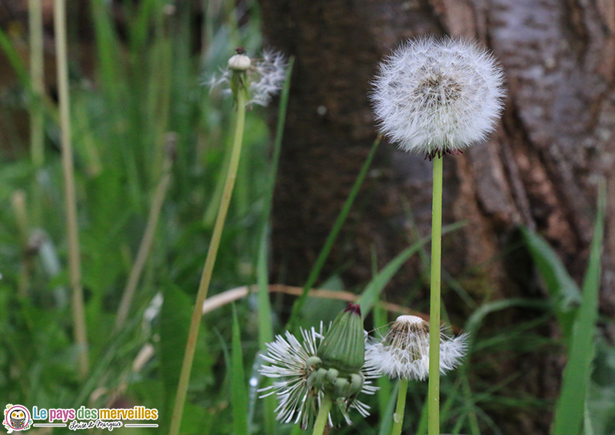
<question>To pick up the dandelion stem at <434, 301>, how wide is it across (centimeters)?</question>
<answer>0.3</answer>
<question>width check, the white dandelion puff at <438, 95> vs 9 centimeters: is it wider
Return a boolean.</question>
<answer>false</answer>
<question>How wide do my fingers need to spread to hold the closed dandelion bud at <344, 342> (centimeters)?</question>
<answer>1.3</answer>
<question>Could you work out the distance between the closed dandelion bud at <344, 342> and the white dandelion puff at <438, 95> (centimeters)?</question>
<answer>8.8</answer>
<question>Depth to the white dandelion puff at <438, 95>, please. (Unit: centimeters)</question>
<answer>25.9</answer>
